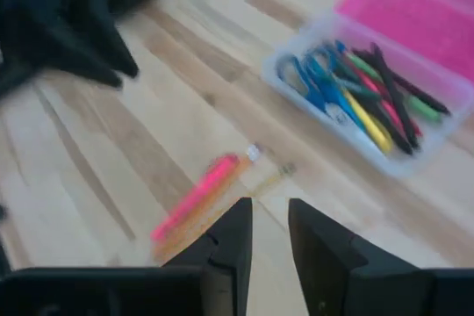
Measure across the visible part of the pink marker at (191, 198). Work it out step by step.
Real size: about 14.0 cm
Opposite edges: (152, 238), (235, 155)
Size in pixels = sqrt((235 - 152)^2 + (238 - 155)^2) = 117 px
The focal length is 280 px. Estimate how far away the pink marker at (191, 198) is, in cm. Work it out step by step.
Depth = focal length * real size / size in pixels = 280 * 14.0 / 117 = 33.5 cm
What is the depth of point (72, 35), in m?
0.20
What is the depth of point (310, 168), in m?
0.33
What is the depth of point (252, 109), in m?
0.38
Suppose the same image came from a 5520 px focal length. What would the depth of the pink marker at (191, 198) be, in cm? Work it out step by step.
Depth = focal length * real size / size in pixels = 5520 * 14.0 / 117 = 660.5 cm
